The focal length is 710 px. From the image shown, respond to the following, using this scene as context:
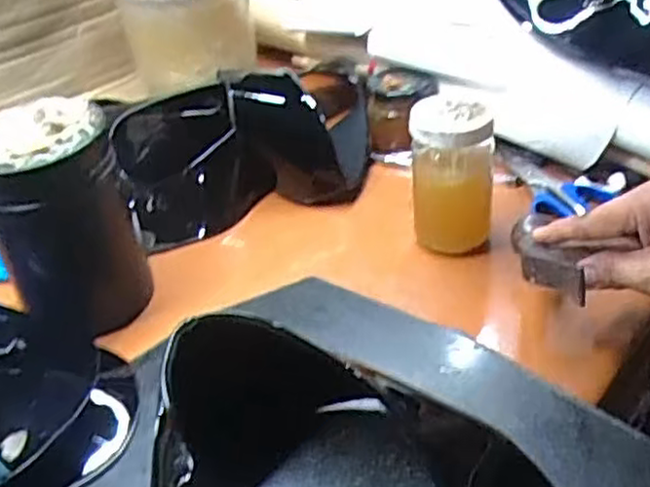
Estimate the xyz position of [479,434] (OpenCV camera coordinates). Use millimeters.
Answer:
(82, 101, 370)

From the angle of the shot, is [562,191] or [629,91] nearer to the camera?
[562,191]

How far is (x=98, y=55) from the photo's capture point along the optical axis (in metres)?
0.793

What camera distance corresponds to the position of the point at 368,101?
2.185ft

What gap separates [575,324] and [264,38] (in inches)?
21.23

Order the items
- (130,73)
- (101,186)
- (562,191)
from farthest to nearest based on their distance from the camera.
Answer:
1. (130,73)
2. (562,191)
3. (101,186)

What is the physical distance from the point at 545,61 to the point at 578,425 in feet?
1.278

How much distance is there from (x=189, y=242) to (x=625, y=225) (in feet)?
1.106

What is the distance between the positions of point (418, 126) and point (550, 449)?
231mm

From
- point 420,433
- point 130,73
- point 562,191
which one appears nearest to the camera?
point 420,433

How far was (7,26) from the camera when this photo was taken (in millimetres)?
705

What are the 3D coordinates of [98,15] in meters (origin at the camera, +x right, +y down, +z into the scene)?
(-0.240, -0.243, 0.758)

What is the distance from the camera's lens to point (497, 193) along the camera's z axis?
0.608 metres

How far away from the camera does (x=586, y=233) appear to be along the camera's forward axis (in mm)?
425

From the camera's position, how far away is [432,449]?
350 mm

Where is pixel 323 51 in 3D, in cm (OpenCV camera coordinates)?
(-0.2, -21.7, 79.5)

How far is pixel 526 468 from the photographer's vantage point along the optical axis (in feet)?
1.179

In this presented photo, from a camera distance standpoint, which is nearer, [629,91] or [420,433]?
[420,433]

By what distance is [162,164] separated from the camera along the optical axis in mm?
627

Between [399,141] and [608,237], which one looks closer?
[608,237]

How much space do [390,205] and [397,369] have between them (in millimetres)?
207

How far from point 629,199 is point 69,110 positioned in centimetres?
35.4

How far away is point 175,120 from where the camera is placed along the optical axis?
0.619 metres
